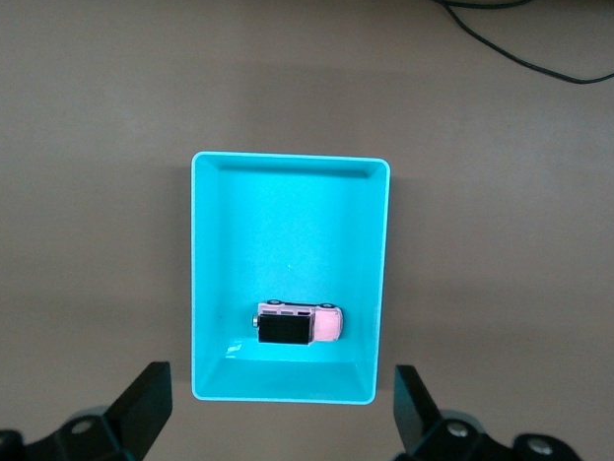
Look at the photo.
**Question:** Give me the direct distance from the jeep at [298, 324] to the bin at [288, 160]. I need it in inches.
**Answer:** roughly 9.0 inches

**Question:** How far does the camera sit from the bin at [288, 160]? I need it in inches.
**Answer:** I'd say 19.1 inches.

**Question:** What is the direct line distance between the surface at [583, 168] and the surface at [58, 181]? I need it in inches.
**Answer:** It's about 30.8 inches.

